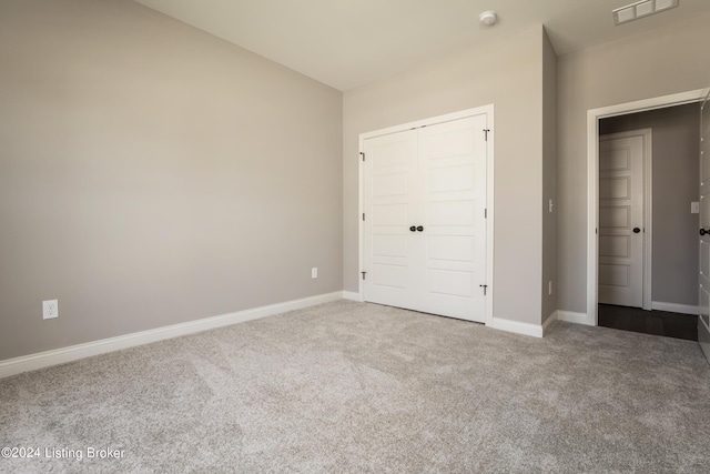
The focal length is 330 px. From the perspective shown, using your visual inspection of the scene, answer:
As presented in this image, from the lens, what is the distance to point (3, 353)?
211 centimetres

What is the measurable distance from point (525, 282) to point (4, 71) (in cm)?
413

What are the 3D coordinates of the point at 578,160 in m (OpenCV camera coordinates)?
(2.25, -0.77, 3.32)

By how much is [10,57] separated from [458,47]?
3.49 m

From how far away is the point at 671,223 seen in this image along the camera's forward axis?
147 inches

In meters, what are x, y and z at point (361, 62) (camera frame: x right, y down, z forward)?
(0.07, -1.90, 3.59)

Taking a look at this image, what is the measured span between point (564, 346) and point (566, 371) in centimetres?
54

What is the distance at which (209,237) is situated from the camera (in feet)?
10.1

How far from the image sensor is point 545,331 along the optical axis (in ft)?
9.79

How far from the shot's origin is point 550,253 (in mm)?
3186

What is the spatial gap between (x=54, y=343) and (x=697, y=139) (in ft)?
20.3

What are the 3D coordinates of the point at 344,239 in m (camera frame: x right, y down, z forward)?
(-0.14, 0.03, 4.42)

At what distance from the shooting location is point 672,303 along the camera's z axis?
376 centimetres

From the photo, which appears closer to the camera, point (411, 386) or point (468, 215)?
point (411, 386)

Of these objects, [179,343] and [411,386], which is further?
[179,343]

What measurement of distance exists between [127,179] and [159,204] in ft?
0.96

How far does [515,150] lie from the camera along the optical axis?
9.93 ft

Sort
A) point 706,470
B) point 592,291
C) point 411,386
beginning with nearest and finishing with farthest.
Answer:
point 706,470 < point 411,386 < point 592,291

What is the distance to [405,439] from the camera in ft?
4.81

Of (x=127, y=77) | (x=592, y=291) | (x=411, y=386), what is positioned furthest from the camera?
(x=592, y=291)

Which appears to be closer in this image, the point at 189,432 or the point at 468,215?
the point at 189,432

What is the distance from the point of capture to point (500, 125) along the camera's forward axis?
3102 mm

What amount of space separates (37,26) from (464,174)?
352cm
